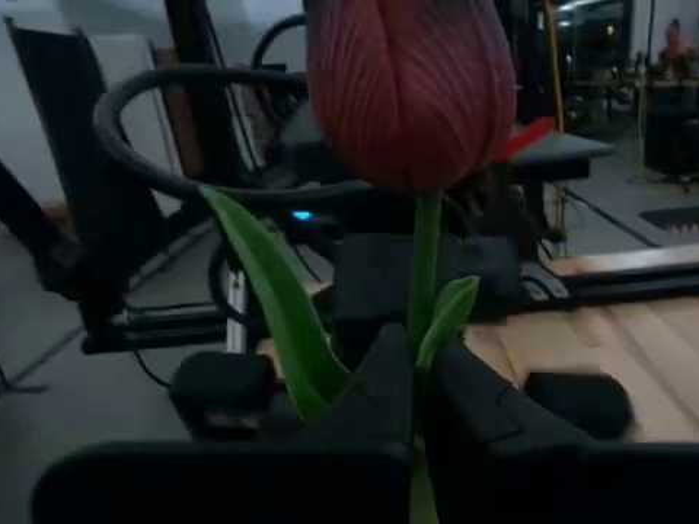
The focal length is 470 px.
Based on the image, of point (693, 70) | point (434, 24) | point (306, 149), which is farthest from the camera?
point (693, 70)

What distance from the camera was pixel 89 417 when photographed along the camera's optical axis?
6.466ft

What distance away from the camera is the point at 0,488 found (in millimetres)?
1662

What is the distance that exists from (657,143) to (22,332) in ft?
16.50

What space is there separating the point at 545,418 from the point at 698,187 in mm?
4407

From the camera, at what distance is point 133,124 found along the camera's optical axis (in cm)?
328.1

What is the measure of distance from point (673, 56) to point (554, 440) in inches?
221.79

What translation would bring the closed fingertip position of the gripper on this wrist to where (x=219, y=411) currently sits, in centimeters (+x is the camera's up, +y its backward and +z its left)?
(-4.2, -8.8, 6.9)

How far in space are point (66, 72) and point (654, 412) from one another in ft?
10.96

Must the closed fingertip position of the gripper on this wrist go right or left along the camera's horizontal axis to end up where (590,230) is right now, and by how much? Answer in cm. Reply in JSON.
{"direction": "right", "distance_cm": 158.6}

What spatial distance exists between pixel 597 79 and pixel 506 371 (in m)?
5.41

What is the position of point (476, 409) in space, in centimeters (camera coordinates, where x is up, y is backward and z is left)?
(-2.1, -6.6, -1.8)

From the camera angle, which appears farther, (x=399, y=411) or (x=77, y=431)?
(x=77, y=431)

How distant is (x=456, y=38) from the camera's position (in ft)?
0.29

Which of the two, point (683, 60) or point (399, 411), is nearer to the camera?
point (399, 411)

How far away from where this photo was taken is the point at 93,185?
3013mm

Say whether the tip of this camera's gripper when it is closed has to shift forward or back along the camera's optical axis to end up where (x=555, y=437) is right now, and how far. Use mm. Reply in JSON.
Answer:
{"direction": "back", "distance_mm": 51}

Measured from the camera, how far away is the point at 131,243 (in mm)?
3341

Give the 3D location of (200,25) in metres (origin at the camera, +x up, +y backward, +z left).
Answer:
(0.274, -0.557, 0.173)

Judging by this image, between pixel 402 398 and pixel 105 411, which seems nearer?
pixel 402 398

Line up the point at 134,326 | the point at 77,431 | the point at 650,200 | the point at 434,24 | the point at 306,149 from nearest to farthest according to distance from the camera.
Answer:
1. the point at 434,24
2. the point at 306,149
3. the point at 134,326
4. the point at 77,431
5. the point at 650,200

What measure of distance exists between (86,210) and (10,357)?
0.93 metres

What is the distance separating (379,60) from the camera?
0.09 m

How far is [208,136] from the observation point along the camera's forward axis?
1.932ft

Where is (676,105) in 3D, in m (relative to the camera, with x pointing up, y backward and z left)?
(1.376, -4.012, -2.874)

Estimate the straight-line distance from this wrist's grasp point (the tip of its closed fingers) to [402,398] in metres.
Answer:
0.04

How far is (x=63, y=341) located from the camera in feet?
8.77
